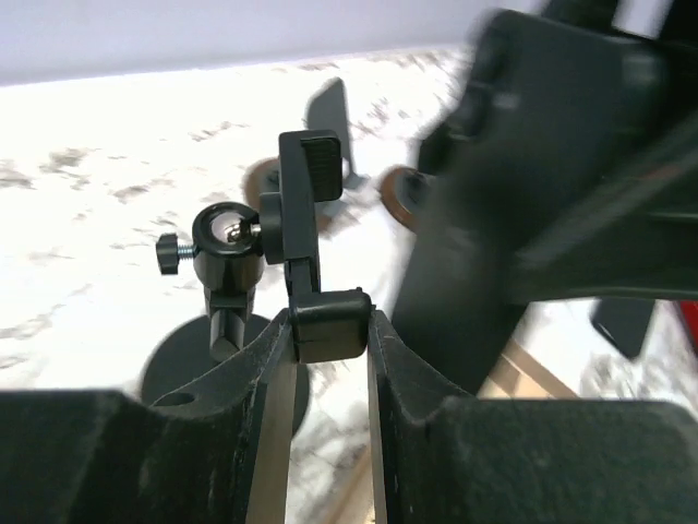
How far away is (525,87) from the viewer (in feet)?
0.387

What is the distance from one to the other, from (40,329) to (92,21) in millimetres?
268

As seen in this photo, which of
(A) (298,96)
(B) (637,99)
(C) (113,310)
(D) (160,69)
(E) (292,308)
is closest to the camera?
(B) (637,99)

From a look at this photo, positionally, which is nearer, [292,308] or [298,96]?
[292,308]

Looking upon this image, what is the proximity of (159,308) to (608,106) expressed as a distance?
30.4cm

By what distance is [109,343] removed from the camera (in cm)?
28.9

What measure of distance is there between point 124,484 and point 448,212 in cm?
13.5

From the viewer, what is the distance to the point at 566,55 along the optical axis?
10.4cm

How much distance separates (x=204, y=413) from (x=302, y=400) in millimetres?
266

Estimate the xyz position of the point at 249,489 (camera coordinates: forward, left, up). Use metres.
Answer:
(0.072, 0.018, -0.038)

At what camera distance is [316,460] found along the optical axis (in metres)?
0.304

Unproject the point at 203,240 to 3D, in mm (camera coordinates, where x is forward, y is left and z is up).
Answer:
(150, 52, 9)

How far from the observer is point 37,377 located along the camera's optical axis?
0.865 ft

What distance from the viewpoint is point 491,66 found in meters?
0.129

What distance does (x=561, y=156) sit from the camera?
108 millimetres

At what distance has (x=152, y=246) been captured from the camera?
1.106 feet

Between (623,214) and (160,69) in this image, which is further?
(160,69)

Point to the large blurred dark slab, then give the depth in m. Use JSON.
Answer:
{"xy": [491, 197], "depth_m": 0.134}

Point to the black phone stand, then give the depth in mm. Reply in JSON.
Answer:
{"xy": [300, 218], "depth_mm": 150}
